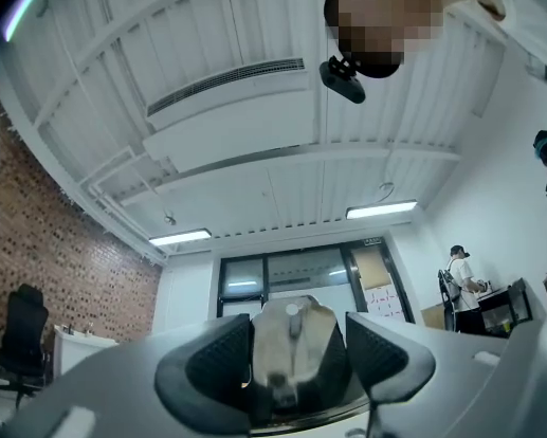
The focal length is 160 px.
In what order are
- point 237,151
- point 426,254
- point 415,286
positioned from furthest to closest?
point 426,254 → point 415,286 → point 237,151

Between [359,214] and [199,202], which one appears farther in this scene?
[199,202]

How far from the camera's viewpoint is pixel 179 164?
1.55 metres

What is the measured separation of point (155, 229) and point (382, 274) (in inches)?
178.33

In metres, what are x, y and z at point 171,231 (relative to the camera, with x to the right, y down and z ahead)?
(-2.020, 0.204, 2.975)

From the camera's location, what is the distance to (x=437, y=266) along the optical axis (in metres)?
1.92

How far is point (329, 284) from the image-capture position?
8.746 ft

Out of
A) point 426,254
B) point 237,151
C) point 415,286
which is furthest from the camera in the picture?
point 426,254

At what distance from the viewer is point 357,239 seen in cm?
301.9

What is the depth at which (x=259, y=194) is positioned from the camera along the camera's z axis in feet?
7.92

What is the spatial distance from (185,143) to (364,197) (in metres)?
2.60

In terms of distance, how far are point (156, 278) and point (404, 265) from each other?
4.96m

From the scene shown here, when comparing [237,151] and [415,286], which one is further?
[415,286]

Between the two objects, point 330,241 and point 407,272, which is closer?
point 407,272

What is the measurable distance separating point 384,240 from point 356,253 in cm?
73.4

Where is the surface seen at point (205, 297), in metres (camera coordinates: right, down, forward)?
(-1.260, 1.386, 2.623)

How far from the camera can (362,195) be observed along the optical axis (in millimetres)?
2411

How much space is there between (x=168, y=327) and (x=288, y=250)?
9.194 feet

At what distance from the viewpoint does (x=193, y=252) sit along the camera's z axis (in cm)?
327.6

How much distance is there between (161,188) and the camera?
1.92 metres

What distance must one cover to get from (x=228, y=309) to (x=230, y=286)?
0.46m

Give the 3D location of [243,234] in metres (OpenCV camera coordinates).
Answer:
(-0.599, 0.303, 3.214)

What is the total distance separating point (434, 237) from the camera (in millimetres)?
2146
